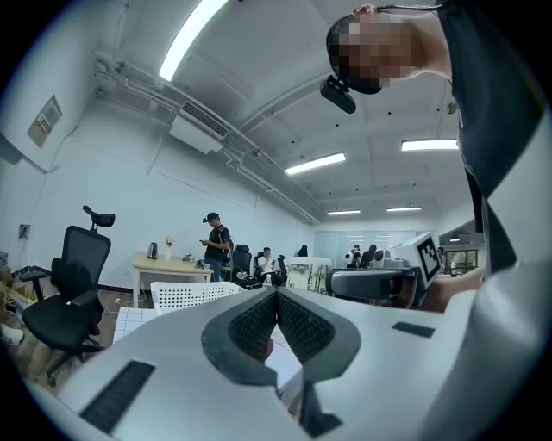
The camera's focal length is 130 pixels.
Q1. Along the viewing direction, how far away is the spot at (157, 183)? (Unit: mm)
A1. 1841 millimetres.

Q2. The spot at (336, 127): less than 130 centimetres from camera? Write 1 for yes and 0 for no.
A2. 0

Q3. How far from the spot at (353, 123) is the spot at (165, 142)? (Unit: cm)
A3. 377.4 centimetres.

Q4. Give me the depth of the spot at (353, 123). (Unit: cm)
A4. 205.1 centimetres.

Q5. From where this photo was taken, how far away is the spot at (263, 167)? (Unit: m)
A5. 3.617 metres.

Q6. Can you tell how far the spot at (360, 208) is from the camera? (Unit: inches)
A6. 210.9 inches.

